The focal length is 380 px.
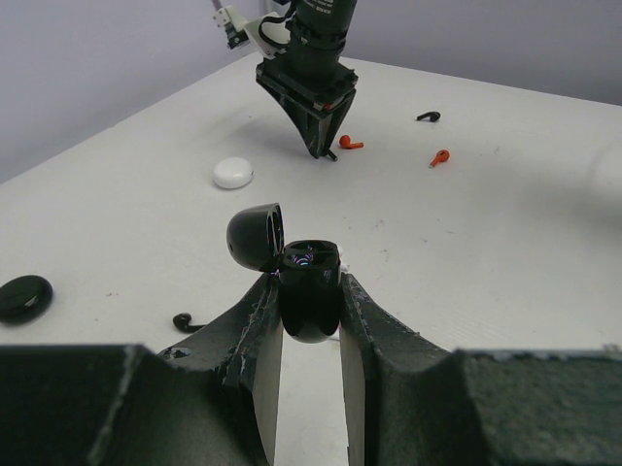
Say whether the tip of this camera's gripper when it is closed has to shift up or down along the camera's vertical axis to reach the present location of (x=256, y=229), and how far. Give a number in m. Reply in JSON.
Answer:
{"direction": "up", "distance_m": 0.020}

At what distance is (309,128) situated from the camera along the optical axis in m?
0.466

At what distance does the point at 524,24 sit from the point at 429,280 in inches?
19.63

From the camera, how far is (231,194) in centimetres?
45.2

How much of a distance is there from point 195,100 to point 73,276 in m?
0.386

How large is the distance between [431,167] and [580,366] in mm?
463

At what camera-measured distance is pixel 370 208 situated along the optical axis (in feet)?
1.381

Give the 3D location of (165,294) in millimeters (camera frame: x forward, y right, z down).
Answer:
(352, -135, 54)

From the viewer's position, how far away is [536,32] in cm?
58.6

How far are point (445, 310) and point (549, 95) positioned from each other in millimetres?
463

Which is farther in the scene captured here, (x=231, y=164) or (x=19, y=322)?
(x=231, y=164)

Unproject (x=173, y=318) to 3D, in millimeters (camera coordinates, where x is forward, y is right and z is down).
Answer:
(324, -118, 70)

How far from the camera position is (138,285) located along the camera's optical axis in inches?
14.22

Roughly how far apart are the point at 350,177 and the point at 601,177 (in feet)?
0.951

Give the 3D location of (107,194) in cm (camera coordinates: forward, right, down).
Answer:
(46.6, -25.1, -5.2)

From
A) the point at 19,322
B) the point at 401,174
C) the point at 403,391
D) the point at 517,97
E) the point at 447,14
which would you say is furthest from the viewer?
the point at 447,14

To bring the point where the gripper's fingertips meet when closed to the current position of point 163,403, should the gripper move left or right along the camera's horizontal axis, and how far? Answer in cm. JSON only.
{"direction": "left", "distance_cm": 1.7}

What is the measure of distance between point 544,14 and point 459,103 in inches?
7.14

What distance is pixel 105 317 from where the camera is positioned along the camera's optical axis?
1.105 ft

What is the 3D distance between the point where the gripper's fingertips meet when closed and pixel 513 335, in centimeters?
23.1

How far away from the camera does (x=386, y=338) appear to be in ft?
0.276

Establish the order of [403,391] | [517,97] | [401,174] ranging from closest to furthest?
1. [403,391]
2. [401,174]
3. [517,97]

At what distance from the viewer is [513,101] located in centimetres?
57.7

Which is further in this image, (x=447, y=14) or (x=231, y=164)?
(x=447, y=14)

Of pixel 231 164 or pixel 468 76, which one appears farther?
pixel 468 76

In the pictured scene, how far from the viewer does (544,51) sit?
0.596 meters

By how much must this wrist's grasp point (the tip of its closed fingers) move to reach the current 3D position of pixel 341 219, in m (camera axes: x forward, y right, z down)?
(0.261, 0.032, -0.036)
